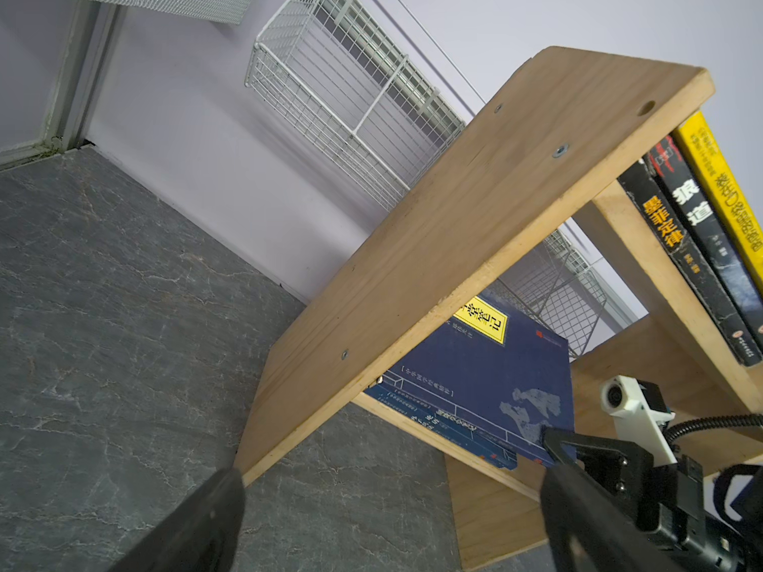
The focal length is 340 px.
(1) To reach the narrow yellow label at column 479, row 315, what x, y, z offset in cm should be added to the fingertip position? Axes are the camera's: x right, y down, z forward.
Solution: [9.1, -3.2, 23.6]
